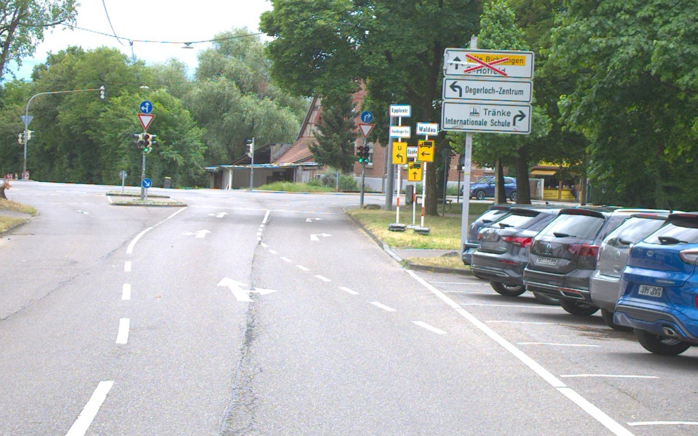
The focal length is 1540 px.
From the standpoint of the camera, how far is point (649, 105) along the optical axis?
31.6 m

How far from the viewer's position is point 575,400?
11491 mm

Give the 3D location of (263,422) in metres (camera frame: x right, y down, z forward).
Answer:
(-0.57, 1.37, 10.32)

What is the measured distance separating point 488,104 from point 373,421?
20.3m

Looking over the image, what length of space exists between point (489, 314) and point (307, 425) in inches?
356

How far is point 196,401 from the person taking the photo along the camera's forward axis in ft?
37.4

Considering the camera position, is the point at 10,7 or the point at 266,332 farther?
the point at 10,7

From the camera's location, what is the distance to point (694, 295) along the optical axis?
13867mm

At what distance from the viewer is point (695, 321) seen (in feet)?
45.3

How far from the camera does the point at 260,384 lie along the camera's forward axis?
12.4m

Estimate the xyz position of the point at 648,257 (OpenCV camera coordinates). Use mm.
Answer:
(2848, 374, 14651)

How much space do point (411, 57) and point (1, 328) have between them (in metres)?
45.3

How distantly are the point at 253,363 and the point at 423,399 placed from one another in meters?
2.91

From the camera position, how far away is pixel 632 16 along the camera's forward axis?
27706 millimetres

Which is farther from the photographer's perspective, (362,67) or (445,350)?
(362,67)

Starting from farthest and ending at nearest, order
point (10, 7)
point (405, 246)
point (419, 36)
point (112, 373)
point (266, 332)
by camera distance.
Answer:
point (419, 36) > point (10, 7) > point (405, 246) > point (266, 332) > point (112, 373)

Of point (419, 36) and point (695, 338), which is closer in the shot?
point (695, 338)

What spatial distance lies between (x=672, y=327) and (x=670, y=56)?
1262 cm

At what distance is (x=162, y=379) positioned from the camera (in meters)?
12.8

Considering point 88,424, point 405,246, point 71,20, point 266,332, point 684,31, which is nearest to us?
point 88,424

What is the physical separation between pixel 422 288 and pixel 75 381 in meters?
11.4

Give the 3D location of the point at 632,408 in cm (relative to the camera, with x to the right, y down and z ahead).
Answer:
(204, 136, 1106)

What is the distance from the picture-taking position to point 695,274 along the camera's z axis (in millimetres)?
13935
